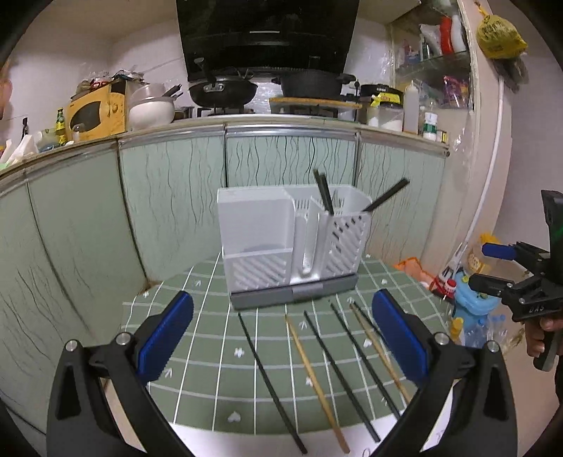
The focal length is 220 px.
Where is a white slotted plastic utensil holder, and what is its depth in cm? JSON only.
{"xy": [280, 237], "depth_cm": 32.4}
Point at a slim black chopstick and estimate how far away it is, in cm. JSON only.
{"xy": [403, 183], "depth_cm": 27.8}
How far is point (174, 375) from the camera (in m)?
0.221
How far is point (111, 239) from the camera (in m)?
0.636
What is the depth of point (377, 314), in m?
0.101
